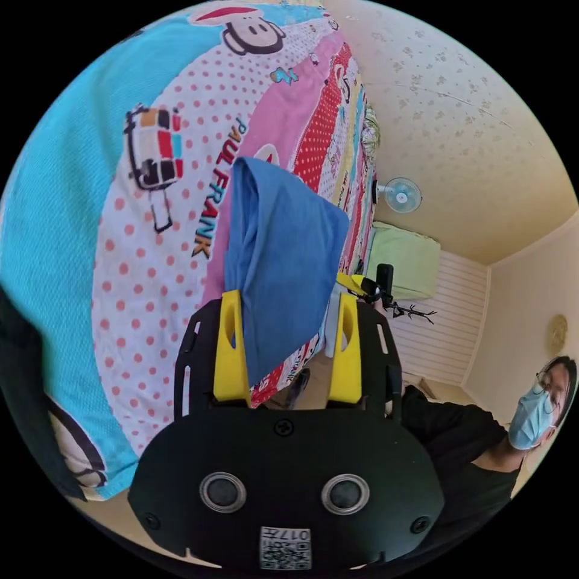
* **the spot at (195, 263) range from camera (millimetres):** 153
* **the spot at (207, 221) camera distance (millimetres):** 152
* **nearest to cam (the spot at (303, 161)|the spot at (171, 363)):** spot at (171, 363)
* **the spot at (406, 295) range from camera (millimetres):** 2199
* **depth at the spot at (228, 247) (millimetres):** 185
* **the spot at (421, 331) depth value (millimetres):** 2199
